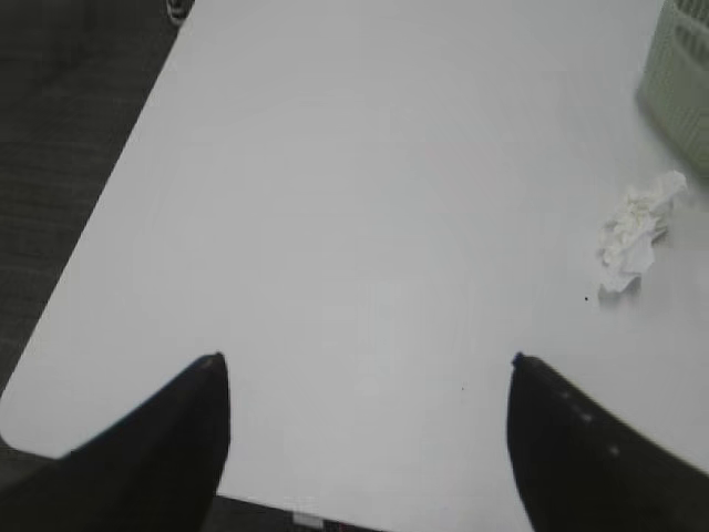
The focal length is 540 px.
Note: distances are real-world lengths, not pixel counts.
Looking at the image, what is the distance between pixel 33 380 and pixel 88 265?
8.9 cm

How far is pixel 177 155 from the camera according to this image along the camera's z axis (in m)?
0.457

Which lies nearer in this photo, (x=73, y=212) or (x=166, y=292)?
(x=166, y=292)

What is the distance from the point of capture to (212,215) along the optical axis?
0.427 m

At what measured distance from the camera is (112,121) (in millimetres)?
1414

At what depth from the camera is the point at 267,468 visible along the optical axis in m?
0.336

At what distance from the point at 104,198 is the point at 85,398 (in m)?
0.161

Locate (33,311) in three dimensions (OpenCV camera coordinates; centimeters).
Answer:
(-69.5, 13.1, 117.7)

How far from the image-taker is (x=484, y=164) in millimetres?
436

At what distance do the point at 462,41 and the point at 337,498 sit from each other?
15.66 inches

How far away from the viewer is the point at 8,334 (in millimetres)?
1153

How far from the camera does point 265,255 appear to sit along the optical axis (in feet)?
1.337

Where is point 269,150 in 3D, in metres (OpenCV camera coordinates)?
(-0.074, -0.084, 0.455)

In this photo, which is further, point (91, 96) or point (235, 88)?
point (91, 96)

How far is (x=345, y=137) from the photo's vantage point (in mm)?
457

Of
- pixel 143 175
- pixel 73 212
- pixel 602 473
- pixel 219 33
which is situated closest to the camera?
pixel 602 473

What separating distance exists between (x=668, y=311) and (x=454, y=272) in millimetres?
144

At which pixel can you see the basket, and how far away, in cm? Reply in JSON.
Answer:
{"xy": [678, 67], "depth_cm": 38.3}
